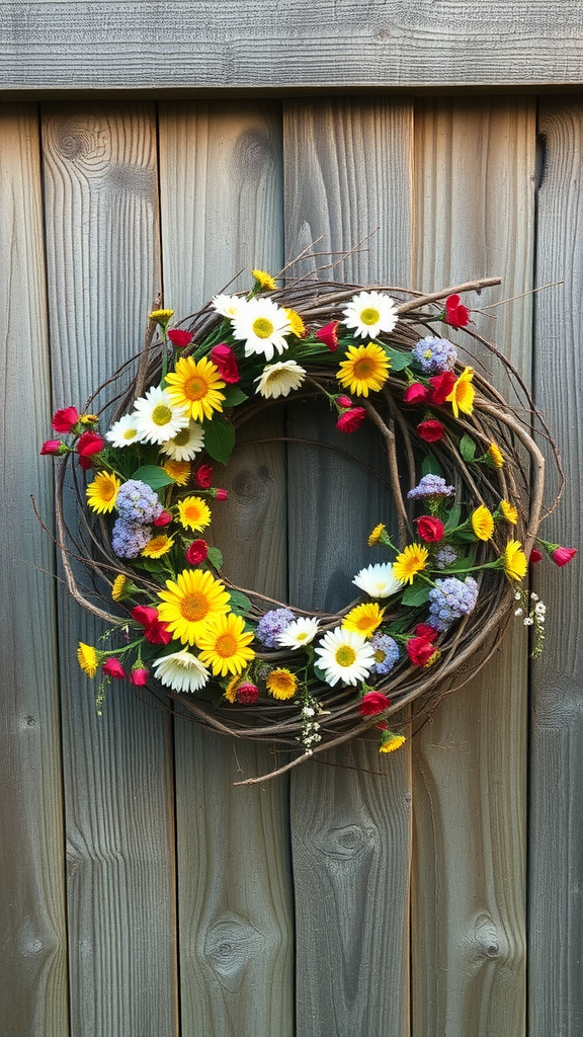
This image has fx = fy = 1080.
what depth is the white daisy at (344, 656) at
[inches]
37.1
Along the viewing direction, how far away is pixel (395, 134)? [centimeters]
101.0
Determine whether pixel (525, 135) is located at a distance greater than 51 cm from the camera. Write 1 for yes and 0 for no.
1
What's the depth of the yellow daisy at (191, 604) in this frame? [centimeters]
94.0
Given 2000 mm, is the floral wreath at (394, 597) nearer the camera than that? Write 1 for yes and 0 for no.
1
